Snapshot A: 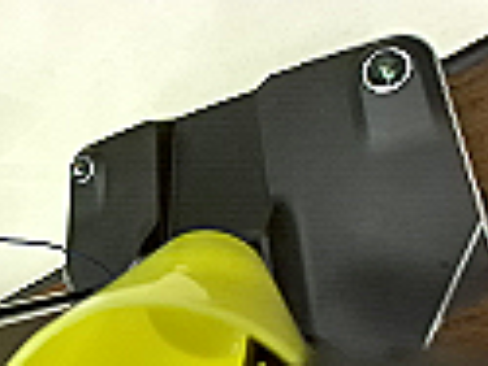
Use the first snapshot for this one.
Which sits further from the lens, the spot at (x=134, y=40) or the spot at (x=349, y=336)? The spot at (x=134, y=40) is the more distant one.
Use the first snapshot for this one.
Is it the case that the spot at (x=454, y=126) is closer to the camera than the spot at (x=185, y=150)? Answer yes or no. yes
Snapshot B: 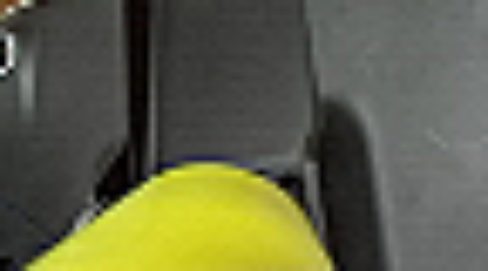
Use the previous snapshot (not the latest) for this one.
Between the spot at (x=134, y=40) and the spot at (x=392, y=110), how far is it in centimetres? They're about 79.6 cm apart.
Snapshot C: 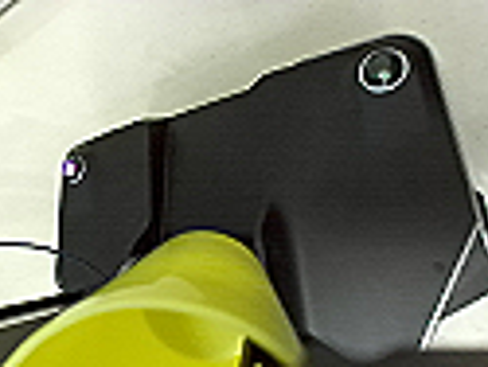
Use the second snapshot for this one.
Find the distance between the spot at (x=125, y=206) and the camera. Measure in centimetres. That's 14.2 cm.
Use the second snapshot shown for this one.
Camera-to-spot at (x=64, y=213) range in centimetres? Somewhere near 60.8 cm.
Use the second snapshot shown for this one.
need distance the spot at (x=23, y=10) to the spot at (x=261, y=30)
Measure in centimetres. Best guess: 29.5 cm.
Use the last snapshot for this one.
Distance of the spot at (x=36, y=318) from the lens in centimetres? Depth: 23.9 cm.
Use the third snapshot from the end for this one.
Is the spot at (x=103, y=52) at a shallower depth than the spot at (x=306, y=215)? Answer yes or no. no
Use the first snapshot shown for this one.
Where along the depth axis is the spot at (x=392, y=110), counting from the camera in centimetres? I'd say 43.6 cm.
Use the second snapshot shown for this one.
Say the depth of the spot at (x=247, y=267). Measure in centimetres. Maybe 10.6 cm.
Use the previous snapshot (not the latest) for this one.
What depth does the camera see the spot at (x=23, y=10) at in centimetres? Looks like 68.5 cm.
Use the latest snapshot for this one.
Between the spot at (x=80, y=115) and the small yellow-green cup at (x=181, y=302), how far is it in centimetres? Somewhere around 111.7 cm.
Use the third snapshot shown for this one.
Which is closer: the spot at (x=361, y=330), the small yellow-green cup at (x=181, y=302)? The small yellow-green cup at (x=181, y=302) is in front.
